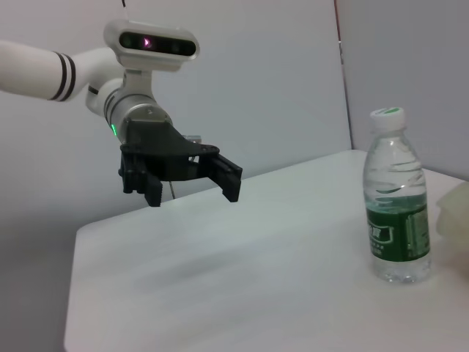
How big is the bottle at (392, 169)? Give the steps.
Real size ≈ 17.6 cm
Edges: (387, 108), (403, 281)
Apparent size = √((403 − 387)² + (281 − 108)²) = 174 px
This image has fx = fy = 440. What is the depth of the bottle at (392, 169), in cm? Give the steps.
Depth = focal length × real size ÷ apparent size = 440 × 17.6 ÷ 174 = 44.5 cm
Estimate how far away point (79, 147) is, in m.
0.829
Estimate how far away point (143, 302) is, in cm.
52.9
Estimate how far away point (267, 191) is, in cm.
82.6
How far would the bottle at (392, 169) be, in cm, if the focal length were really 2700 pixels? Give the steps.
Depth = focal length × real size ÷ apparent size = 2700 × 17.6 ÷ 174 = 273.1 cm
